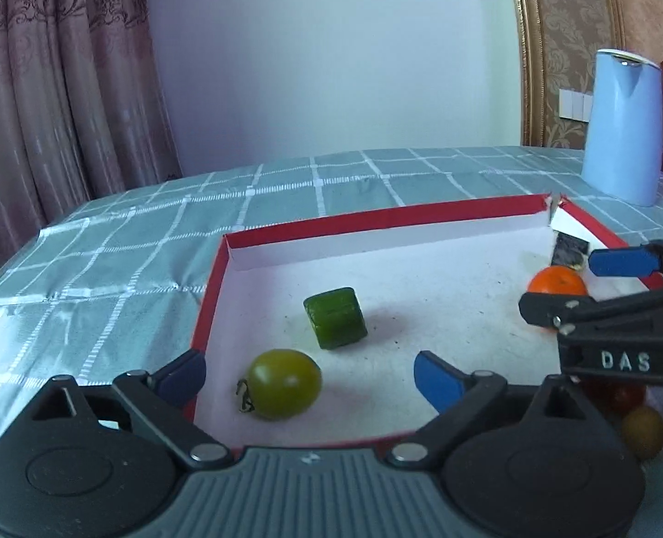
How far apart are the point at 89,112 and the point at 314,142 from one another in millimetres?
728

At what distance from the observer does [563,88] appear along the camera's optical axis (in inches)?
29.53

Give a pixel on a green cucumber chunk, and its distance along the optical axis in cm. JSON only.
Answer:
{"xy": [336, 318], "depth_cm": 18.3}

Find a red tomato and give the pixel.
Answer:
(619, 394)

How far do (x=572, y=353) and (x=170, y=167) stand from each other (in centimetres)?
136.0

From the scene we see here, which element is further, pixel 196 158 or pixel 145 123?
pixel 196 158

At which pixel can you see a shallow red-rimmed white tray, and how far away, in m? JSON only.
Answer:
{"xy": [366, 219], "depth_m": 0.277}

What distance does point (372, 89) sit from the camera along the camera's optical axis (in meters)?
0.97

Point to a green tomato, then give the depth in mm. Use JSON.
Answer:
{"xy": [283, 385], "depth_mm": 145}

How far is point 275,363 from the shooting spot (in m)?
0.15

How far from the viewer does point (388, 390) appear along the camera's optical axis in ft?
0.55

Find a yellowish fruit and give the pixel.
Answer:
(644, 433)

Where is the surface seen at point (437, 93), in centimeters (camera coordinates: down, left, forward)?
(-54.9, -33.9, 93.9)

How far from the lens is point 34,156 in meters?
0.57

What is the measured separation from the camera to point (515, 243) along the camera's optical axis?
0.911ft

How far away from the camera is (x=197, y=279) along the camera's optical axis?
10.81 inches

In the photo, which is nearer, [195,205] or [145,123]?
[195,205]

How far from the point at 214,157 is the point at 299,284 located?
42.95 inches

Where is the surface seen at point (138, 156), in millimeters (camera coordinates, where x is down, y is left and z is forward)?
(-401, 671, 1020)

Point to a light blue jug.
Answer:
(624, 127)

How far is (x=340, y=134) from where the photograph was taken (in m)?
1.07

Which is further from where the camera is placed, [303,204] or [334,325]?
[303,204]

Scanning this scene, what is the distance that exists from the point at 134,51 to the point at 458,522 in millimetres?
1385
